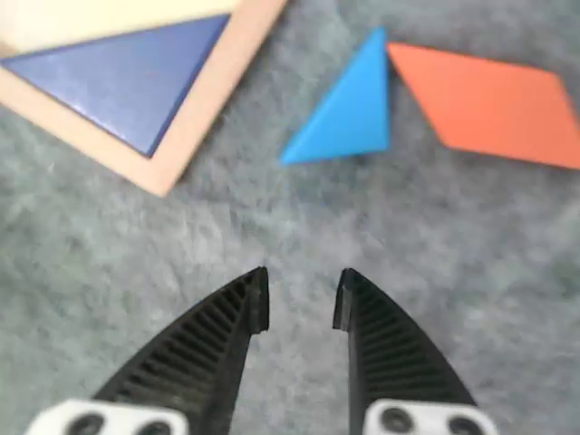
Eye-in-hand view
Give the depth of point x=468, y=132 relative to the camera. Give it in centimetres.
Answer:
12.5 cm
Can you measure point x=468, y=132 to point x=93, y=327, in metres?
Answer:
0.160 m
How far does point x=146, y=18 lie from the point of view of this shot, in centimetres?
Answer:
11.9 cm
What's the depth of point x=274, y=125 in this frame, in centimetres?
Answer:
13.4 cm
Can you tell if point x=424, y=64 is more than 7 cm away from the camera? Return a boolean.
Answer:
true
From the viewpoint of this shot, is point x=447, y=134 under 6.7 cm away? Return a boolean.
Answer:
false
